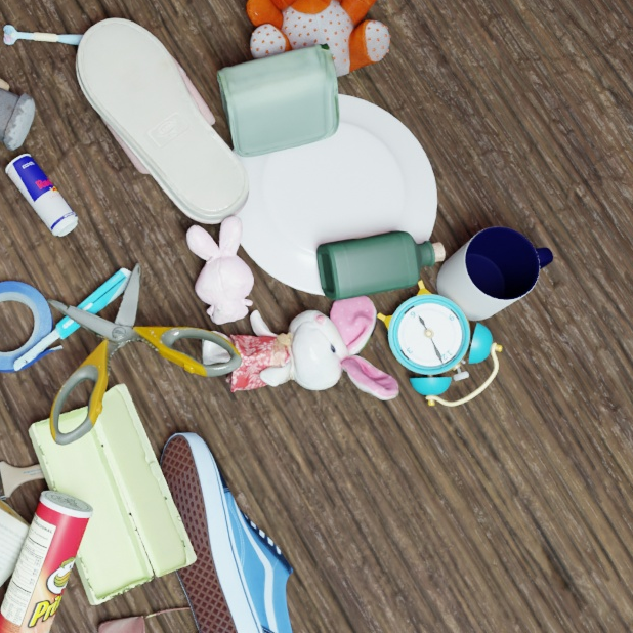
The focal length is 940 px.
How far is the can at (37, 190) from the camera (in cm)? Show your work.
Edge pixels: (13, 158), (70, 232)
Physical span parallel to the image plane: about 10.1 cm
Span in pixels = sqrt((70 - 13)^2 + (232 - 158)^2) = 93 px
Depth = focal length * physical span / span in pixels = 940 * 10.1 / 93 = 102.1 cm
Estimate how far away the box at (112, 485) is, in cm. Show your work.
Edge pixels: (47, 418), (118, 595)
Physical span parallel to the image plane: about 18.8 cm
Span in pixels = sqrt((118 - 47)^2 + (595 - 418)^2) = 191 px
Depth = focal length * physical span / span in pixels = 940 * 18.8 / 191 = 92.5 cm
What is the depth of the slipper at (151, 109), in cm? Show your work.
Edge pixels: (95, 23), (233, 215)
Physical span parallel to the image plane: about 26.2 cm
Span in pixels = sqrt((233 - 95)^2 + (215 - 23)^2) = 236 px
Depth = focal length * physical span / span in pixels = 940 * 26.2 / 236 = 104.4 cm
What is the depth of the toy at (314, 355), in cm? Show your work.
Edge pixels: (230, 386), (399, 386)
Physical span parallel to the image plane: about 17.4 cm
Span in pixels = 399 - 230 = 169 px
Depth = focal length * physical span / span in pixels = 940 * 17.4 / 169 = 96.8 cm
